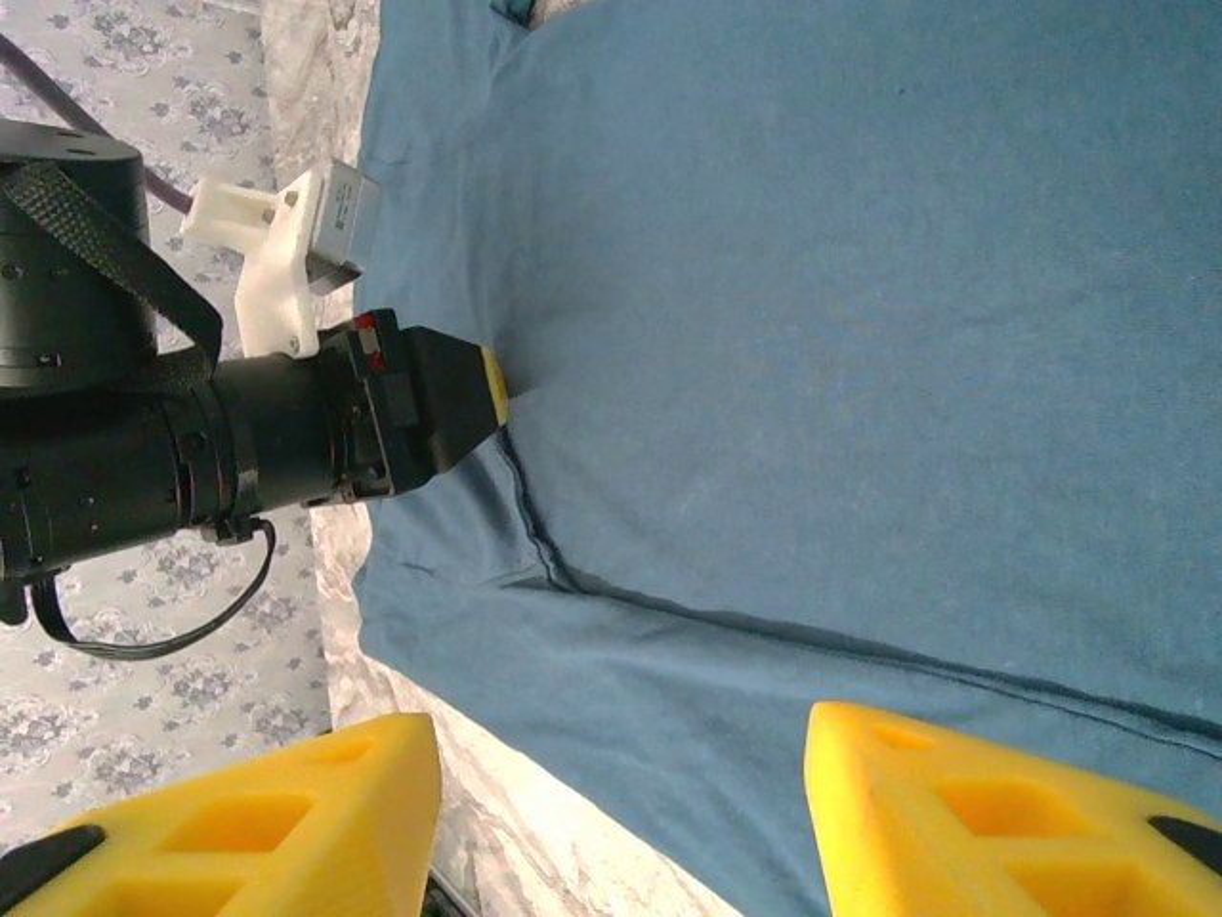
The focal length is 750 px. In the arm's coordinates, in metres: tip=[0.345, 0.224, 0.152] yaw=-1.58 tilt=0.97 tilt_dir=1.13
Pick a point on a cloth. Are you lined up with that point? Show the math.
Cloth: pixel (842, 287)
Going straight down, the gripper lands at: (1080, 572)
Error right in the image ≈ -0.064 m
Error up in the image ≈ 0.073 m
Image right, in the arm's axes = (cos(yaw), sin(yaw)) = (cos(-1.58), sin(-1.58)) = (-0.009, -1.000)
Image up, in the arm's axes = (-sin(yaw), cos(yaw)) = (1.000, -0.009)
Move = error right × image right + error up × image up = -0.064 × (-0.009, -1.000) + 0.073 × (1.000, -0.009) = (0.074, 0.063) m
Target = tip + move = (0.345, 0.224) + (0.074, 0.063) = (0.419, 0.287) m
Distance to move = √(0.074² + 0.063²) = 0.097 m
Lined up (within 0.02 m)? 0.097 ≥ 0.02, so no
